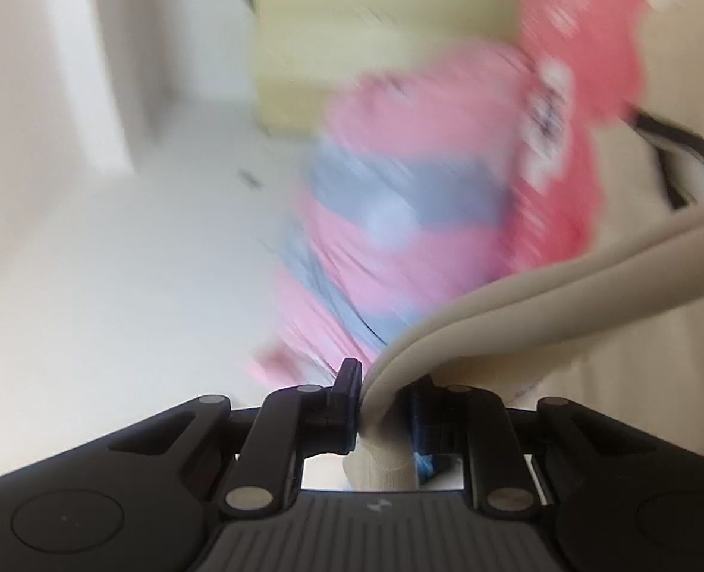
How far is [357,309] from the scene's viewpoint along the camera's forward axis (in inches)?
37.39

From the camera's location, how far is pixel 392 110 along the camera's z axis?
0.854m

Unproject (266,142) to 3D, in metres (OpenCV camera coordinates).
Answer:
(-0.512, -0.843, 2.512)

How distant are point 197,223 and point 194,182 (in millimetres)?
350

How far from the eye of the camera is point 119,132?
86.04 inches

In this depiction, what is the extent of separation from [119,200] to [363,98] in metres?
1.816

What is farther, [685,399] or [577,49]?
[577,49]

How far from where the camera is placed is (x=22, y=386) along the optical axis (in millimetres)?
1423

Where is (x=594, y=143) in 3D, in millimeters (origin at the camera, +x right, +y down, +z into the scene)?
(218, -128, 345)

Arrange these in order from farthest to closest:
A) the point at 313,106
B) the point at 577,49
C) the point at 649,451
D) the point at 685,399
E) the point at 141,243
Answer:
the point at 313,106 > the point at 141,243 > the point at 577,49 > the point at 685,399 > the point at 649,451

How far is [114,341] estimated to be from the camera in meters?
1.612

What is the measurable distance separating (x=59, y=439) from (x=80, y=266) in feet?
2.893

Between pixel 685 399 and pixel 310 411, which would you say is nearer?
pixel 310 411

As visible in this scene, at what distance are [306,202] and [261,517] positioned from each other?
1.056 m

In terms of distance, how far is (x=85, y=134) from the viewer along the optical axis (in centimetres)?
222.2

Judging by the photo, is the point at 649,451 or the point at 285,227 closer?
the point at 649,451

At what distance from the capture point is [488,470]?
0.066 m

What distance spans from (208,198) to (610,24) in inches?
81.71

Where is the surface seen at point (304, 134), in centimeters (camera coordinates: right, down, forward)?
(-28.3, -88.0, 249.5)

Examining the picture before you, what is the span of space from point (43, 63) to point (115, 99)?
1.666 ft

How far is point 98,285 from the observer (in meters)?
1.794

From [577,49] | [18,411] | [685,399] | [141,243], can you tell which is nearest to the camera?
[685,399]

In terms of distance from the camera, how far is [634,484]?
0.182ft
